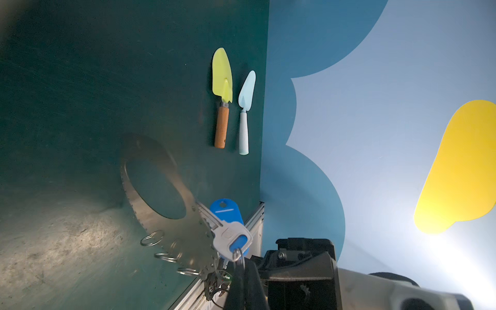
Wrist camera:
Operator: What move in the plane at right angles to the fingers makes the tool tip face the wooden handle at <223, 113> head-on (centimeters)? Return JSON. Use signs: + is right and down.
Robot: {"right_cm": -3.9, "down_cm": -2.8}
Operator: In the wrist camera image, what side-to-side and up-down translation aligns the tool tip with the yellow shovel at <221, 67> (centimeters)? Return JSON. Use signs: + is right and down.
Robot: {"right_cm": -4.1, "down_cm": -10.7}
